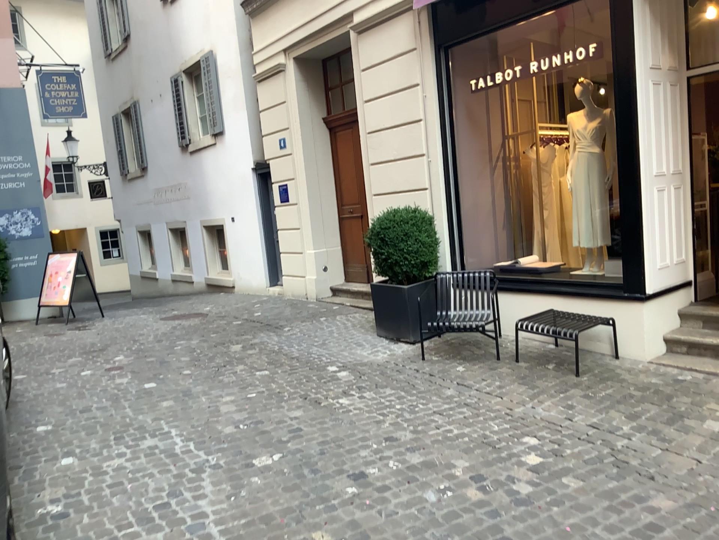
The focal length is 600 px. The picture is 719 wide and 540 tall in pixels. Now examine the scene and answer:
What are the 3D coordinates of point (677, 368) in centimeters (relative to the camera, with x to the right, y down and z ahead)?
(254, 77, 469)

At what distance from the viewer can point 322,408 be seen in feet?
14.4

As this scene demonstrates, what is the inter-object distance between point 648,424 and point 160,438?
3158 mm

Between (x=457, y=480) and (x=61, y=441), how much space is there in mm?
2527

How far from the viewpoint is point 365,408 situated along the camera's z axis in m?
4.35

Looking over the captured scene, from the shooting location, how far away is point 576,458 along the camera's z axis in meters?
3.42

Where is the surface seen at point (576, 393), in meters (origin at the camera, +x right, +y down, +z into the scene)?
(1.66, 0.92, 4.45)

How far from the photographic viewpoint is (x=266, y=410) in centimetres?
435

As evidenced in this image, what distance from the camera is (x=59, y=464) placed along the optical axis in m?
3.48

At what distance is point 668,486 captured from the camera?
3.08m

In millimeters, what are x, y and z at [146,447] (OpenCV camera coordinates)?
(-1292, 1101, 3715)

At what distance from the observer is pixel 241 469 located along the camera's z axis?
338cm

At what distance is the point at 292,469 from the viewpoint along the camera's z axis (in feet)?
11.0

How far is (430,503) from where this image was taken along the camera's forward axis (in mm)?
2947
